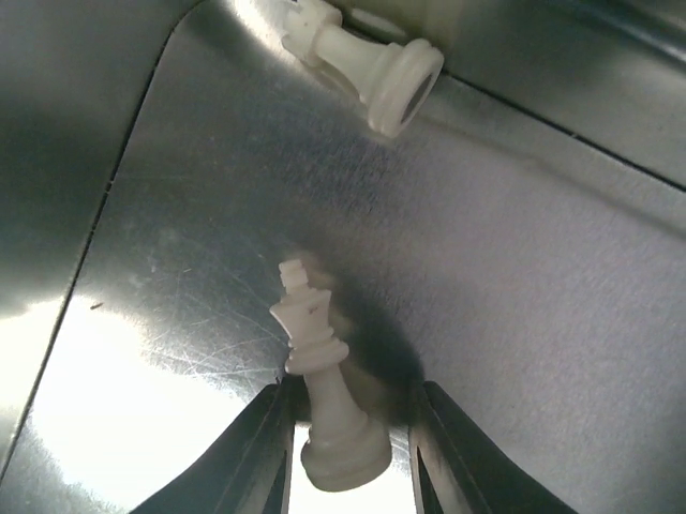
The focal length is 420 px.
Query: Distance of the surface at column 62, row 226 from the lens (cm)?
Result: 9.7 cm
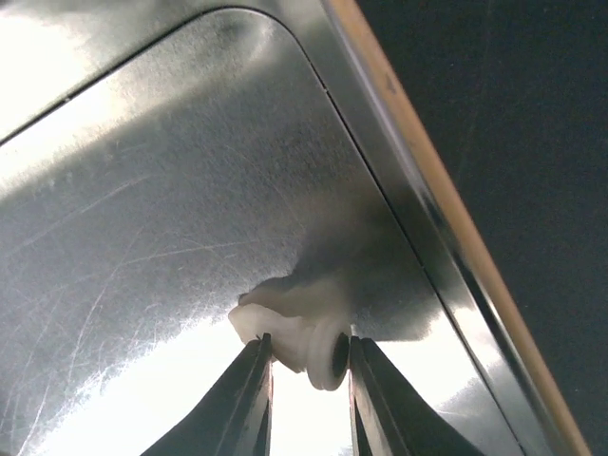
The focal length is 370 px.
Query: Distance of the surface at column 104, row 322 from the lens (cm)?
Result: 10.6 cm
